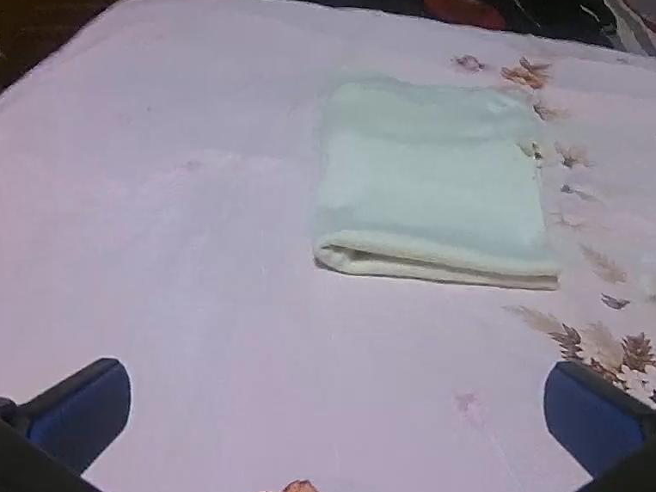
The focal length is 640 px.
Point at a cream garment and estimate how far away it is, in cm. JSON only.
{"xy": [435, 187], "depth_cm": 50.0}
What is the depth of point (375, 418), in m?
0.365
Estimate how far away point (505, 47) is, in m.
0.810
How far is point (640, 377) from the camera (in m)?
0.391
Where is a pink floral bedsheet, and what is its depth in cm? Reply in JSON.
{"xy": [150, 251], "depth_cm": 46.1}
